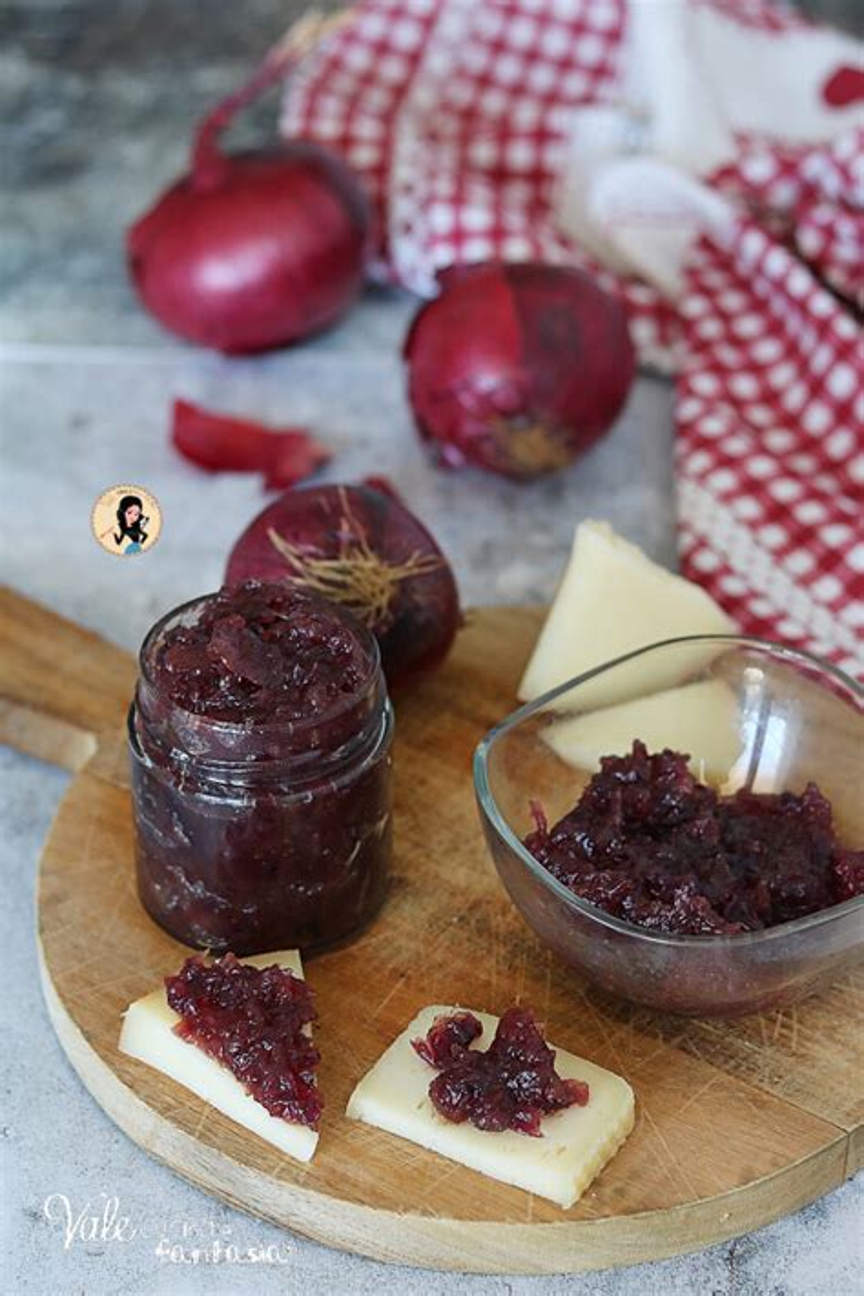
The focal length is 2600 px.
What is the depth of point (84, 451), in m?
0.873
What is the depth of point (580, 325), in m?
0.812
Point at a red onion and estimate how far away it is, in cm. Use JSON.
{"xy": [252, 237], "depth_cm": 87.3}
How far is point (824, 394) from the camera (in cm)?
86.8
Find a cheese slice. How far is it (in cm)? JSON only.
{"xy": [502, 1151], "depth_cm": 57.2}
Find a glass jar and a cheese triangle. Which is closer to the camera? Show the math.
Glass jar: at (261, 806), depth ≈ 60.5 cm
Cheese triangle: at (617, 615), depth ≈ 71.2 cm
Comparison: 60.5 < 71.2
Answer: glass jar
